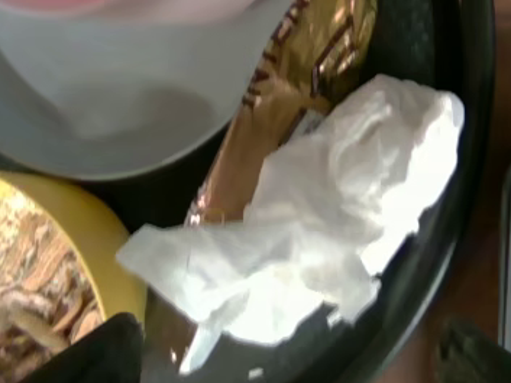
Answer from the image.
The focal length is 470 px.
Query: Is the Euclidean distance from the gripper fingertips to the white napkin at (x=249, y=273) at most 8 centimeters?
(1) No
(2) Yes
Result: 2
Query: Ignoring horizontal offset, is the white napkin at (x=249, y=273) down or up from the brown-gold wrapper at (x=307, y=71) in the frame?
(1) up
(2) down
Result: 2
